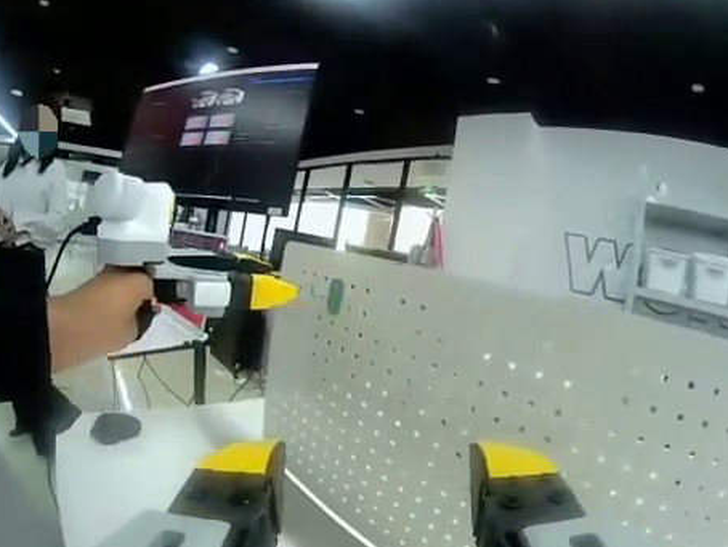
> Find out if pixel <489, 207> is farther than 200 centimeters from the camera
Yes
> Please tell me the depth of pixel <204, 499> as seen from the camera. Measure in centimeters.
6.7 centimeters
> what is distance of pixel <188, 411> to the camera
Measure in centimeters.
58.9 centimeters
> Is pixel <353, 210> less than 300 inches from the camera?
Yes
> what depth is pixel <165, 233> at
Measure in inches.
9.2 inches
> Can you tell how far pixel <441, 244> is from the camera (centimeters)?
290.0 centimeters
